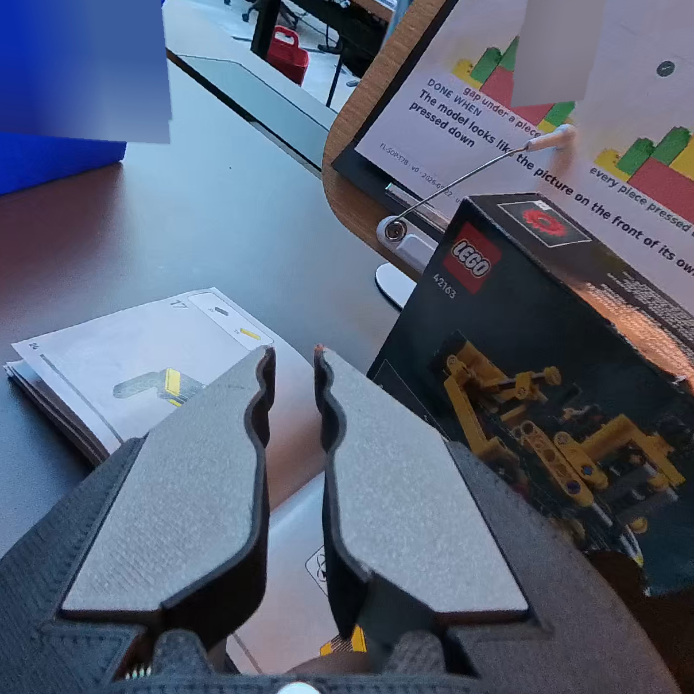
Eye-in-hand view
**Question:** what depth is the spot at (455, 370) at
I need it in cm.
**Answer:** 20.0cm

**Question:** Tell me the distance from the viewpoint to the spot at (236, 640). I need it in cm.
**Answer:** 14.3cm

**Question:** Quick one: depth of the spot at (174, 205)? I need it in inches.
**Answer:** 12.6in

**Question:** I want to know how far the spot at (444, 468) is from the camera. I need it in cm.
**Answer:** 8.9cm

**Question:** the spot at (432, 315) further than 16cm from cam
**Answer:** yes

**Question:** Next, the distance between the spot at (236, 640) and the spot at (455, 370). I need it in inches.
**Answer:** 5.2in

